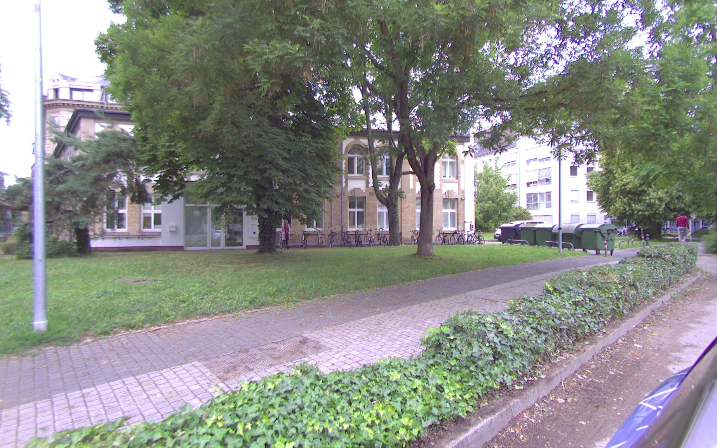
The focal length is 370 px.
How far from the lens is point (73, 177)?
15463 millimetres

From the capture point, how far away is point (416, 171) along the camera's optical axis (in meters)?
11.8

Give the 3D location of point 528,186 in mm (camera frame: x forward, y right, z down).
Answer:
(52806, 24925, -4579)

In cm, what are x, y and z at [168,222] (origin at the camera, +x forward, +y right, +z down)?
(2048, -1024, 15)

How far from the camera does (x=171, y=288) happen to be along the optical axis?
7.73 metres

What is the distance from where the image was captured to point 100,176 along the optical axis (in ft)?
48.3

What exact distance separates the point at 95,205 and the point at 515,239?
21451 millimetres

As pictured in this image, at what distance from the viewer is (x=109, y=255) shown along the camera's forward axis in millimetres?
17038

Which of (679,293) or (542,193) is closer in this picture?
(679,293)

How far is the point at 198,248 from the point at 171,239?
4.91ft

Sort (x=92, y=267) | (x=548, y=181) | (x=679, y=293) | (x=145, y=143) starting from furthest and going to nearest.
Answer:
(x=548, y=181)
(x=145, y=143)
(x=92, y=267)
(x=679, y=293)

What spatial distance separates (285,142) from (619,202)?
3121 cm

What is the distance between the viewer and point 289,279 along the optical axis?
8.53m

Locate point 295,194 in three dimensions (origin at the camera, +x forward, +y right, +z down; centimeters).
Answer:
(1287, -201, -85)

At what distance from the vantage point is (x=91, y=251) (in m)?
17.4

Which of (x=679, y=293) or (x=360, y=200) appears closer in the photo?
(x=679, y=293)

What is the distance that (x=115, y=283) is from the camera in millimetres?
8412

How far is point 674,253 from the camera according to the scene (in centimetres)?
846

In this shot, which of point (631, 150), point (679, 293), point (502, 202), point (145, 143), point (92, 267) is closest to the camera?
point (679, 293)

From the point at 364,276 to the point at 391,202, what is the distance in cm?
1148

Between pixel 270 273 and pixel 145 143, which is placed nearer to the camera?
pixel 270 273

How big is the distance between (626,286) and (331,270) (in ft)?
21.3

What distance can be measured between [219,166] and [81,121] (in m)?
16.5
